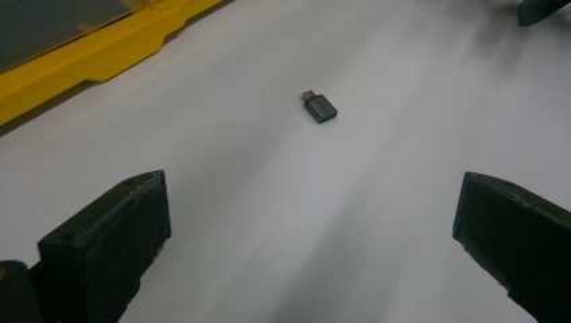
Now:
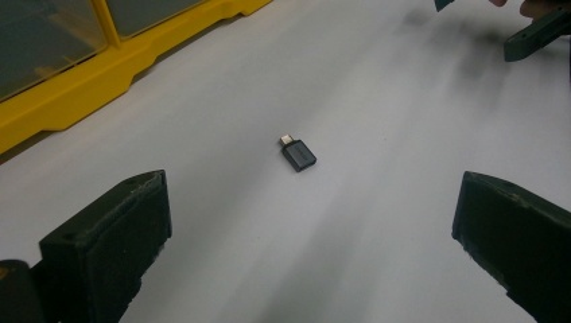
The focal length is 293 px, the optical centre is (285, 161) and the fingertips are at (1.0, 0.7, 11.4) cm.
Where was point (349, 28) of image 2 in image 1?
out of view
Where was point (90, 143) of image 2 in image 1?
[128, 94]
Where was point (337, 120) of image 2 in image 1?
[357, 79]
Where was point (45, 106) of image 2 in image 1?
[88, 57]
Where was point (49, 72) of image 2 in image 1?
[90, 27]
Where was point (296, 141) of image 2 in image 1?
[318, 96]
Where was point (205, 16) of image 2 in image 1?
out of view
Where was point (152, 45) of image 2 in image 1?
[183, 7]
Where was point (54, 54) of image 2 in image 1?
[94, 11]
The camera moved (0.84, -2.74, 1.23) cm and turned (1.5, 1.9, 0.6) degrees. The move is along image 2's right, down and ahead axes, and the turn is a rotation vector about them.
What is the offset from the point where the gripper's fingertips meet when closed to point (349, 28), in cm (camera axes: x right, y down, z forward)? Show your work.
In image 1: out of view, so can't triangulate
Estimated depth: about 30.6 cm
Right of the camera = (x - centre x) * depth / focal length = (349 - 285) * 30.6 / 293 = 6.7 cm
Down from the camera = (y - centre y) * depth / focal length = (28 - 161) * 30.6 / 293 = -13.9 cm
Offset = (right, down, depth) - fingertips = (6.7, -13.9, 30.6) - (1.0, 0.7, 11.4) = (5.7, -14.6, 19.2) cm
Between the fingers? no
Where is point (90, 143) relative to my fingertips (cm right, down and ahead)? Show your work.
In image 1: (128, 94)
Lens distortion: small
Corrected for the turn = (128, 94) rotated by (-1.5, -1.9, -0.6) degrees = (116, 103)
Parallax in y = 103 - 143 = -40 px
Pixels from centre = 103 - 161 = -58 px
Depth = (focal length * move down - pixels from centre * move ahead) / parallax = (293 * (-2.74) - (-58) * 1.23) / (-40) = (-802.82 - (-71.34)) / (-40) = -731.48 / (-40) = 18.3 cm
Right of the camera = (x - centre x) * depth / focal length = (90 - 285) * 18.3 / 293 = -12.2 cm
Down from the camera = (y - centre y) * depth / focal length = (143 - 161) * 18.3 / 293 = -1.1 cm
Offset = (right, down, depth) - fingertips = (-12.2, -1.1, 18.3) - (1.0, 0.7, 11.4) = (-13.2, -1.8, 6.9) cm
Between the fingers? no
